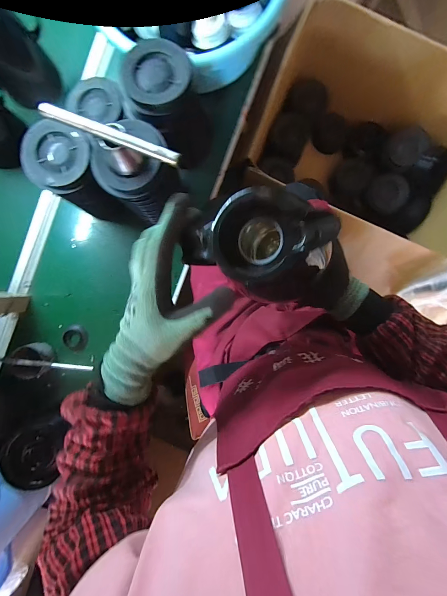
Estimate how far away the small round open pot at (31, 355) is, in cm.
61.2
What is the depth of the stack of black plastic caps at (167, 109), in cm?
50.7
